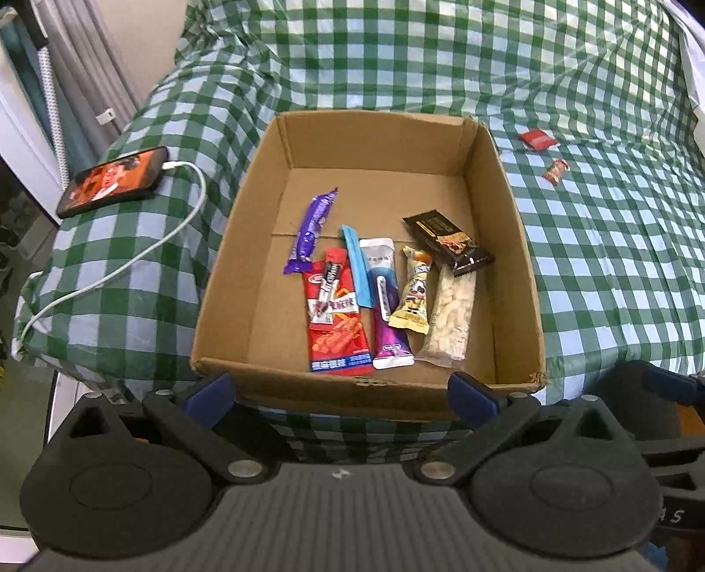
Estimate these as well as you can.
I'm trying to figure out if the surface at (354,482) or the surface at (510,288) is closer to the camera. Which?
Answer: the surface at (354,482)
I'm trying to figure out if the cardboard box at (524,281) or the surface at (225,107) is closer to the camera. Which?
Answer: the cardboard box at (524,281)
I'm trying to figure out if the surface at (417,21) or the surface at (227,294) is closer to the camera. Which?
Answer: the surface at (227,294)
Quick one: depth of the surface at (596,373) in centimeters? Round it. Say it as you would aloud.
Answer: thirty-one centimetres
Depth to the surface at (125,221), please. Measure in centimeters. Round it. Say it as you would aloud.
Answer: twenty-eight centimetres
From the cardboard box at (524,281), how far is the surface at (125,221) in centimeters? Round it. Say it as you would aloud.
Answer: forty centimetres
